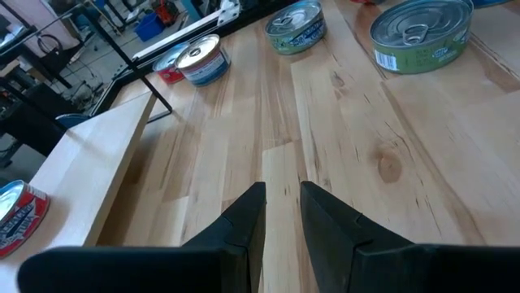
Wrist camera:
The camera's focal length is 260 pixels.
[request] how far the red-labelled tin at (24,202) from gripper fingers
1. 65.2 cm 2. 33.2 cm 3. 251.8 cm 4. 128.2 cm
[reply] 2
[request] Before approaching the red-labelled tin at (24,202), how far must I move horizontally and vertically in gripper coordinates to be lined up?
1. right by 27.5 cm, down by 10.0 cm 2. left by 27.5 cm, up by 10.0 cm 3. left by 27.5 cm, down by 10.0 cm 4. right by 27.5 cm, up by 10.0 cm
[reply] 3
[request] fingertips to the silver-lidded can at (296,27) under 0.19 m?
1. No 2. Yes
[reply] 1
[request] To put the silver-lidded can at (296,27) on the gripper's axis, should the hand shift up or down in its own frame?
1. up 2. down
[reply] 1
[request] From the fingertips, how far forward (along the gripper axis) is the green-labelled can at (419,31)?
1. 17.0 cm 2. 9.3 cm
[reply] 1
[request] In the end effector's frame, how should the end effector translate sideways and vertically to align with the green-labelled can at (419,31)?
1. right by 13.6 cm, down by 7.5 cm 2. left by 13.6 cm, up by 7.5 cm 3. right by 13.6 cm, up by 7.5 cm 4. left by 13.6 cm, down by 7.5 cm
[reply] 3
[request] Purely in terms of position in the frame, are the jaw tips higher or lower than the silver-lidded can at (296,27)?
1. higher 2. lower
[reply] 2
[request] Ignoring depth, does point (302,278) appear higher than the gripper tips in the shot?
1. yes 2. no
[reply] 2
